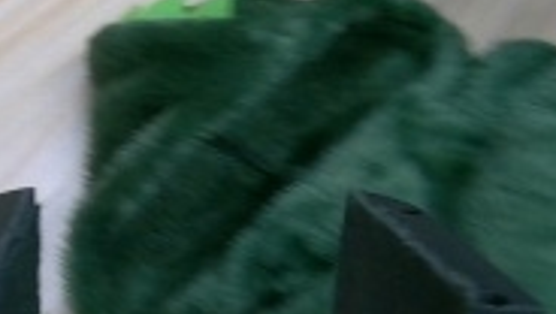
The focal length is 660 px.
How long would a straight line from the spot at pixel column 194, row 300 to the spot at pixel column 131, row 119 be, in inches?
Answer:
2.2 inches
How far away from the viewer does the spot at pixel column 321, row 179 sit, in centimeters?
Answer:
16.7 centimeters
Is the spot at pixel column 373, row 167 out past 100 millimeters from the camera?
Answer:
yes
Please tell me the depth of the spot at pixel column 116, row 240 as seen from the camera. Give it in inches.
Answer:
6.2 inches
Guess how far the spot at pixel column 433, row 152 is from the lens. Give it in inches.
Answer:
7.0 inches
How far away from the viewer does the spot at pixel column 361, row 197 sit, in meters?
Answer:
0.101 meters
